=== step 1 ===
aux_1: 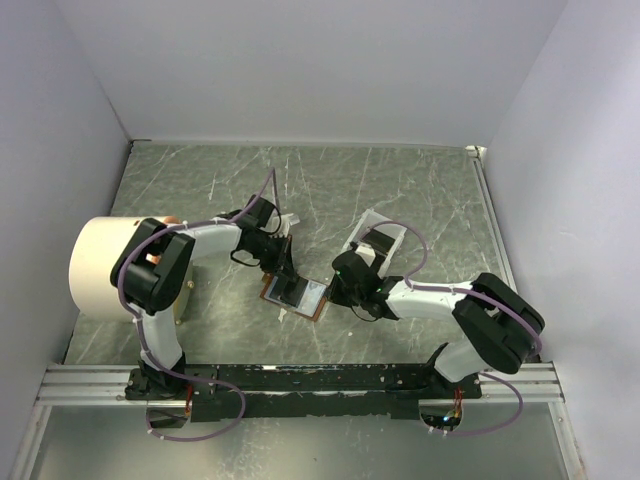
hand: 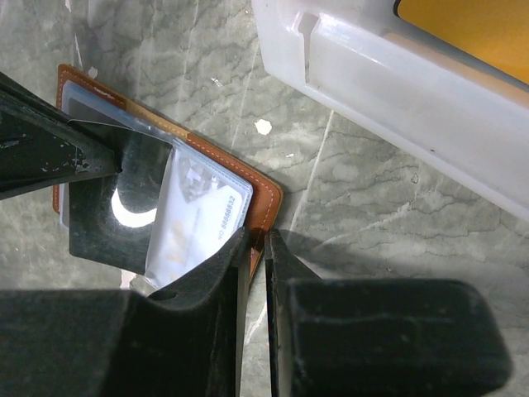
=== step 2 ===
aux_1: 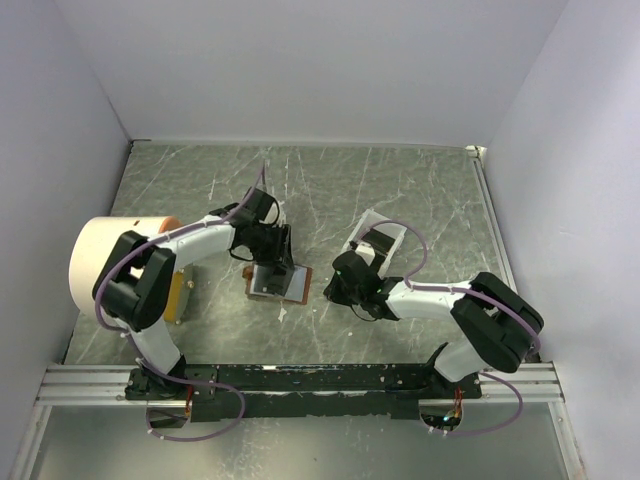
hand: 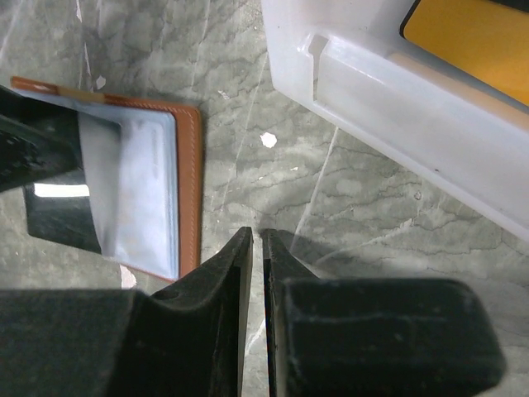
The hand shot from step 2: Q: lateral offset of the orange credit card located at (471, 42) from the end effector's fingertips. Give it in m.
About 0.061 m to the right, I think.
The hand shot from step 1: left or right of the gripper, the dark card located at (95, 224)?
That's left.
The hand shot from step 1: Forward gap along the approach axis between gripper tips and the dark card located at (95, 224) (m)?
0.025 m.
